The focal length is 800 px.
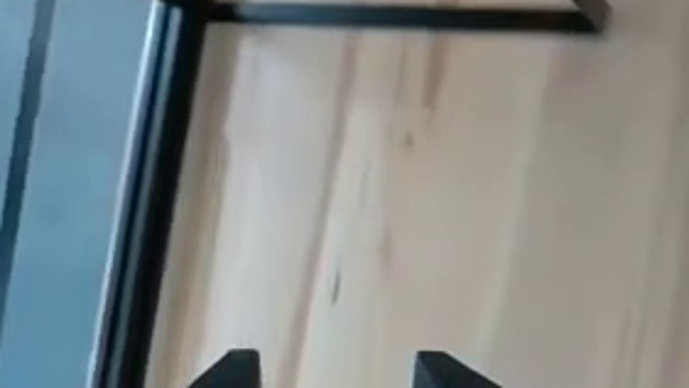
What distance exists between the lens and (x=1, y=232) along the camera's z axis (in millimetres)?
1890

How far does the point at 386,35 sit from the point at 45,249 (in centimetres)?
160.4

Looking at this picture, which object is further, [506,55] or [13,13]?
[13,13]

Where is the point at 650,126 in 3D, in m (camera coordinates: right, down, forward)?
(0.112, -0.024, 0.304)

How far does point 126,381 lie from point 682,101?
0.30m

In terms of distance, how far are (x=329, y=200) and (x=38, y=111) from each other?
1665 millimetres

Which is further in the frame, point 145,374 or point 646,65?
point 145,374

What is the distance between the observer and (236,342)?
0.39m

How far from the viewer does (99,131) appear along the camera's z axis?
1728 mm

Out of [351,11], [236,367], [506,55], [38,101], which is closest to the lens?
[236,367]

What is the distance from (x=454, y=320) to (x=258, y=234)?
11.1cm

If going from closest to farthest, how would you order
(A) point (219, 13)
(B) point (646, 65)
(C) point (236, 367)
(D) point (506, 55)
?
(C) point (236, 367) → (B) point (646, 65) → (D) point (506, 55) → (A) point (219, 13)

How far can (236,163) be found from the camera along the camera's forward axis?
404 millimetres

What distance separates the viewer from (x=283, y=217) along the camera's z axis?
1.266 ft

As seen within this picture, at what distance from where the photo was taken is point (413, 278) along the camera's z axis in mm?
346

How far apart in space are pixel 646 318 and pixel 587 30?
111 mm

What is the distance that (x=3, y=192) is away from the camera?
6.230 ft

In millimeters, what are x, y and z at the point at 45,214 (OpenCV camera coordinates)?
(-700, 48, 1802)

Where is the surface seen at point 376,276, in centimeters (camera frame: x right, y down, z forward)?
(1.3, 3.7, 35.5)

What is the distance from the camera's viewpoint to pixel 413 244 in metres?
0.35

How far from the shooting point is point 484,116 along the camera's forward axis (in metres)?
0.34

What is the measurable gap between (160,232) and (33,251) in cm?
153.4
